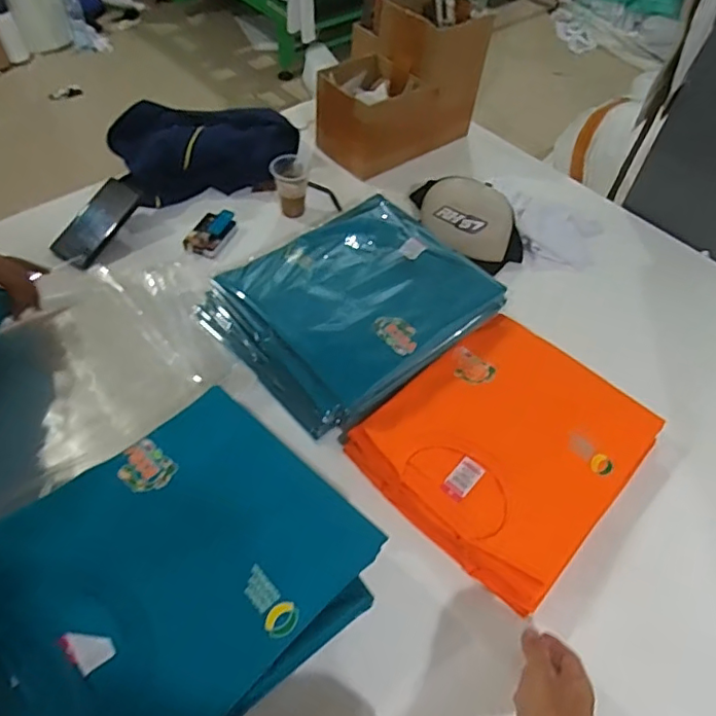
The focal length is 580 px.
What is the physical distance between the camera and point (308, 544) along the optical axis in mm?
573

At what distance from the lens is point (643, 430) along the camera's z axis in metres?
0.747

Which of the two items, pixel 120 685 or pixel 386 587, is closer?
pixel 120 685

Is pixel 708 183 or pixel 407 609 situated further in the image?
pixel 708 183

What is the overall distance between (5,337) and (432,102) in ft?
2.707

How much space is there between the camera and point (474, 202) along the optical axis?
0.965 meters

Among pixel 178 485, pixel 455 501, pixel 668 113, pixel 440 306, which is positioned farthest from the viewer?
pixel 668 113

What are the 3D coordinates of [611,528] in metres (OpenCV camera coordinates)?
(0.313, 0.210, 0.711)

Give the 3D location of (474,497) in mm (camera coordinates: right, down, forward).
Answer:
(140, 167, 690)

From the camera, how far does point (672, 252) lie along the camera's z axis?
3.359 ft

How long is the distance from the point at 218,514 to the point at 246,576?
0.070 metres

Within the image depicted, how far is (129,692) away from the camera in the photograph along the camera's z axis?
0.510 m

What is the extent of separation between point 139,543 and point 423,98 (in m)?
0.888

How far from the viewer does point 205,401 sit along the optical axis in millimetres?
675

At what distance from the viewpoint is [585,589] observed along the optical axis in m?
0.673

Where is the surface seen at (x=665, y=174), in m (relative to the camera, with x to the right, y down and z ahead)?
(0.548, -0.328, 1.028)

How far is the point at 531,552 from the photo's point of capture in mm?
635

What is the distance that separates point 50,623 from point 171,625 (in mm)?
109

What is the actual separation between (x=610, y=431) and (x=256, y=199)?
708 millimetres

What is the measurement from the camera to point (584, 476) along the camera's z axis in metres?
0.702

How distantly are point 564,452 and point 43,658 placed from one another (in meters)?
0.600

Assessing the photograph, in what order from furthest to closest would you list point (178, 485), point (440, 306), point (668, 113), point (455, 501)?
point (668, 113) → point (440, 306) → point (455, 501) → point (178, 485)

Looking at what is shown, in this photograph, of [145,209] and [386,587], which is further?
[145,209]
